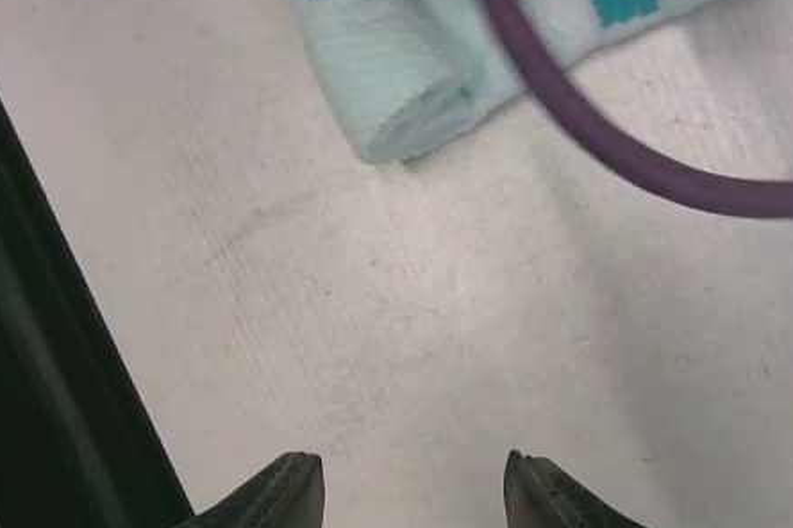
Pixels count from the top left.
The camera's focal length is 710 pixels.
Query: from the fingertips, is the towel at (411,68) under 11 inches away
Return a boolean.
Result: True
